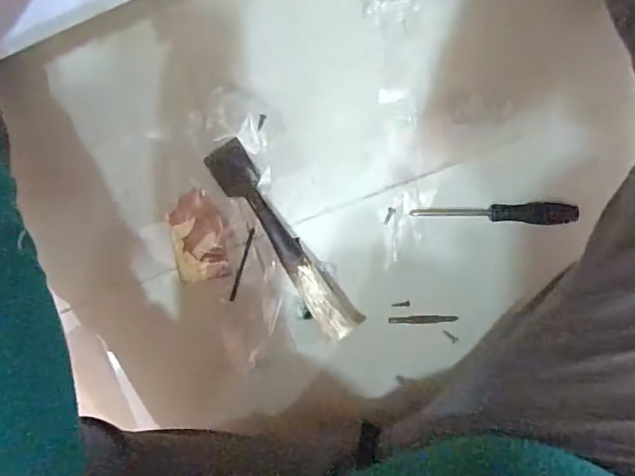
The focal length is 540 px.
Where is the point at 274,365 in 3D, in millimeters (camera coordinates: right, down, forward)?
(-42, 124, 520)

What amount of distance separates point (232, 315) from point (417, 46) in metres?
0.30

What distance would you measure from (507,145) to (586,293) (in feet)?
0.58

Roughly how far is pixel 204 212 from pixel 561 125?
0.33m

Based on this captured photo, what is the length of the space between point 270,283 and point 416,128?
197 millimetres

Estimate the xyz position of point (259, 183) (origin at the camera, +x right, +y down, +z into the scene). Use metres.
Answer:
(-0.055, -0.051, 0.498)

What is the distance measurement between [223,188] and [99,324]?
0.660ft

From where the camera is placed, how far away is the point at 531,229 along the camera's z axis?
49.1 cm

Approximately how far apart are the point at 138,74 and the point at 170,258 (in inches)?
6.82

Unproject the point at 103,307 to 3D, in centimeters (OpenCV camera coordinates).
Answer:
(-22.4, 7.3, 54.9)

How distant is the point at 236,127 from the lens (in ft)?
1.61

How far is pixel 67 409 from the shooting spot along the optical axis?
0.28m

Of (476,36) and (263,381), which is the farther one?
(263,381)

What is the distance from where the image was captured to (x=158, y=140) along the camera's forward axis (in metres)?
0.49

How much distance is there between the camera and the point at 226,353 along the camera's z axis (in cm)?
51.8

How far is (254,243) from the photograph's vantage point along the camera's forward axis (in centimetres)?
51.2

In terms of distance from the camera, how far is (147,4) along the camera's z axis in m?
0.46

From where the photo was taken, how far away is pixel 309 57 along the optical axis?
484 mm

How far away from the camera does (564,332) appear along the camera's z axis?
361mm
